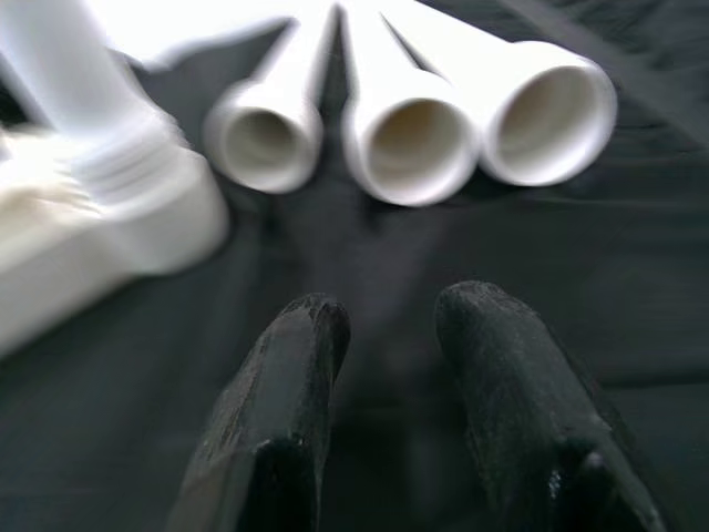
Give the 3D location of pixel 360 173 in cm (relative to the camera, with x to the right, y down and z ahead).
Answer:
(0.2, -2.9, 15.1)

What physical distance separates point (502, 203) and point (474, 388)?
0.094 m

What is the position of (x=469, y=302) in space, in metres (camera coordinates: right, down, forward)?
(0.022, 0.008, 0.085)

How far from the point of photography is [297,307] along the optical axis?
0.282 ft

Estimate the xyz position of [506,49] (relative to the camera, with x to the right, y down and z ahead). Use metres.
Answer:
(0.050, -0.069, 0.147)

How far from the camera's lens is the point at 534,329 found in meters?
0.072

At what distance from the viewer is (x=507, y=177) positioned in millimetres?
154

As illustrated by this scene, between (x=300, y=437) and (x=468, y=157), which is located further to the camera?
(x=468, y=157)

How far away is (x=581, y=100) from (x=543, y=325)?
106 mm

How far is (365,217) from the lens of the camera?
6.54 inches

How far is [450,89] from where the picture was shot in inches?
5.91

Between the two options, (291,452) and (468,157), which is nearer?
(291,452)

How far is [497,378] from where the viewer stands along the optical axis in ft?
0.225

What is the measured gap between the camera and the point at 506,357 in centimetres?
6.8

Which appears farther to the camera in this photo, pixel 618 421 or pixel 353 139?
pixel 353 139

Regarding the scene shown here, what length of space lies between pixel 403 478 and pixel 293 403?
4.3 centimetres

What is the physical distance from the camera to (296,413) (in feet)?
0.197

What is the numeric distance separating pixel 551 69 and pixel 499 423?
117mm

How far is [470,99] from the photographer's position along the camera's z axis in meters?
0.150

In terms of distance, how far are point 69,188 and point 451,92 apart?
132 millimetres

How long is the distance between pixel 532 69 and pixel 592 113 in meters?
0.025
